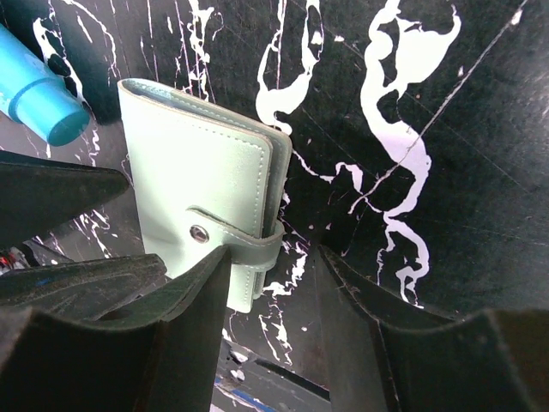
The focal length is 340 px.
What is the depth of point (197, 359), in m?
0.091
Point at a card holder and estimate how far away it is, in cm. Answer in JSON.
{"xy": [208, 166], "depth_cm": 13.1}
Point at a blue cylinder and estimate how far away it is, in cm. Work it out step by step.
Location: (35, 98)
Endpoints: (8, 115), (49, 69)
Size in pixels = sqrt((49 - 8)**2 + (115 - 69)**2) = 62 px
Actual size ~ 3.0 cm
Distance = focal length * actual size / size in pixels = 340 * 3.0 / 62 = 16.5 cm
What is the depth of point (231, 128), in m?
0.118
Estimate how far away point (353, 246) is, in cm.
14.0
